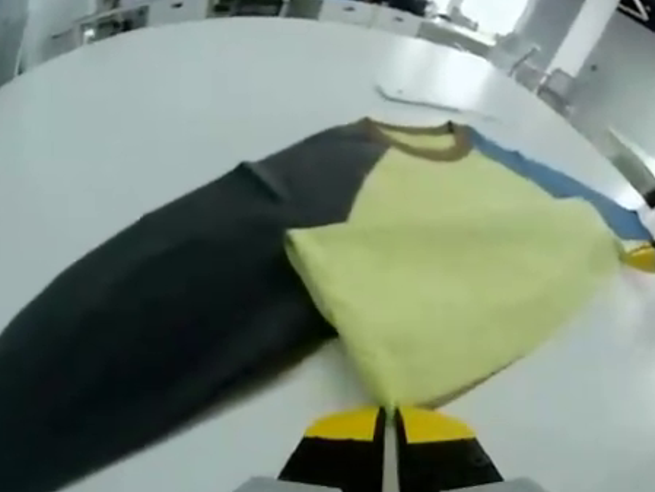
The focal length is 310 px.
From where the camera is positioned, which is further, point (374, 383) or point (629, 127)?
point (629, 127)

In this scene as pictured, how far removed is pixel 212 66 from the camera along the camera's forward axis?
1.230 feet

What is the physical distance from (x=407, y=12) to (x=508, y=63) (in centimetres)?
88.4

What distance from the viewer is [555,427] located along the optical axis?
0.124 meters

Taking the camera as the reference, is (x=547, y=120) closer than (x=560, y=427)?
No

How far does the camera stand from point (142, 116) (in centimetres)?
26.7

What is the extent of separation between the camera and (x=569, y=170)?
0.395 metres

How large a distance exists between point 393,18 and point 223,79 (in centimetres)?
220.0

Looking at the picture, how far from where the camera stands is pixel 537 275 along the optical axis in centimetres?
19.8

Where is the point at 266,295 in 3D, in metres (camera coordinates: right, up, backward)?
(-0.032, -0.025, -0.157)

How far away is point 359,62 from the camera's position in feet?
1.564

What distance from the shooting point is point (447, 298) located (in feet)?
0.520

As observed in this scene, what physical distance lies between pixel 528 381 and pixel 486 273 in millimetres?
76

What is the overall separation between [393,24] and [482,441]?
99.95 inches

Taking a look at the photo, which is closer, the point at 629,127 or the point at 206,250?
the point at 206,250

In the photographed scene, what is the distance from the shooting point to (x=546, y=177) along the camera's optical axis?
335 mm

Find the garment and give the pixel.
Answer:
(447,269)

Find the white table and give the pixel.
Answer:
(124, 94)

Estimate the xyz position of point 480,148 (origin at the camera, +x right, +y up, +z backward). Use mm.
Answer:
(176, 121, -323)
